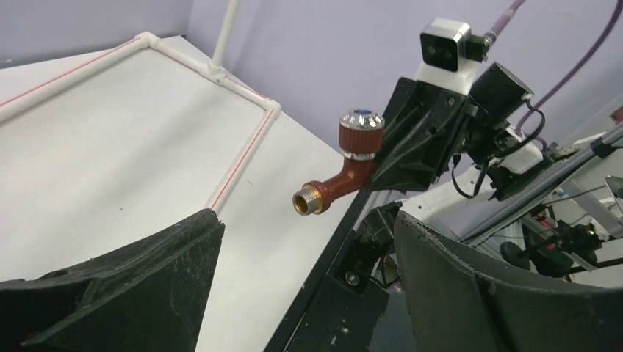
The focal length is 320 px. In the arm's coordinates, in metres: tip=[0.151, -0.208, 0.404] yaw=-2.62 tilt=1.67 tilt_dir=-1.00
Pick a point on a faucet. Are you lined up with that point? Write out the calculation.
Faucet: pixel (345, 172)
Going straight down, the gripper lands: below the picture
Error right in the picture: about 0.058 m
Error up in the picture: about 0.104 m
Picture right, in the arm's axes = (cos(yaw), sin(yaw)) = (cos(-2.62), sin(-2.62)) = (-0.867, -0.498)
Picture up, in the arm's axes = (-sin(yaw), cos(yaw)) = (0.498, -0.867)
Move = error right * picture right + error up * picture up = 0.058 * (-0.867, -0.498) + 0.104 * (0.498, -0.867) = (0.002, -0.119) m
Target = tip + move = (0.151, -0.208) + (0.002, -0.119) = (0.153, -0.327) m
Length of the move = sqrt(0.002^2 + (-0.119)^2) = 0.119 m
Lined up (within 0.02 m)? 0.119 >= 0.02, so no
